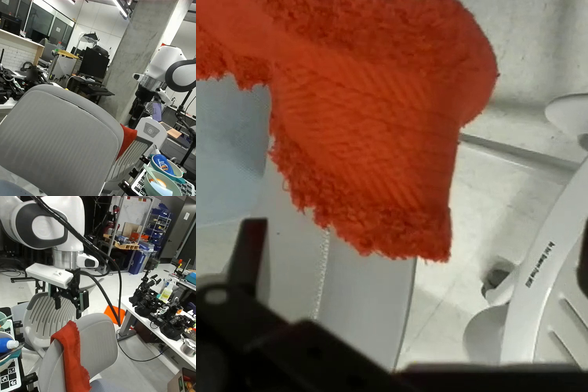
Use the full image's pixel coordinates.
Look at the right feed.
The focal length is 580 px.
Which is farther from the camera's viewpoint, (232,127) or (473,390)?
(232,127)

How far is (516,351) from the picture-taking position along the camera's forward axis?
2.069 feet

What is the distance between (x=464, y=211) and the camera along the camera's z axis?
120.5 cm

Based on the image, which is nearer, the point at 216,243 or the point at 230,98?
the point at 230,98

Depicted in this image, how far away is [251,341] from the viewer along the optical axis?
0.305 feet

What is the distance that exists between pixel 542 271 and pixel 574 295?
0.04m

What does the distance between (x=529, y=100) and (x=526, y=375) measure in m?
1.08

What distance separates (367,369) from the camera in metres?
0.09

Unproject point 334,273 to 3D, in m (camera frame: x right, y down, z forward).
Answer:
(-0.027, 0.036, 0.267)

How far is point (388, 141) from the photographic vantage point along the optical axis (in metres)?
0.21

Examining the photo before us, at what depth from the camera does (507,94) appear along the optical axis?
1124 millimetres

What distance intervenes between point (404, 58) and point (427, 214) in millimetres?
56

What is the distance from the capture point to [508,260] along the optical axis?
124.2 cm

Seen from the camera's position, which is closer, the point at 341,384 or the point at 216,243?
the point at 341,384

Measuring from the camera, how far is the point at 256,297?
4.74 inches

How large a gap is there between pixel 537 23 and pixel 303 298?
3.017ft

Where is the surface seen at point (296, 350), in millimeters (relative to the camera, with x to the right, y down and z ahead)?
(-15, 24, 88)

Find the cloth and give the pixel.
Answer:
[374,100]
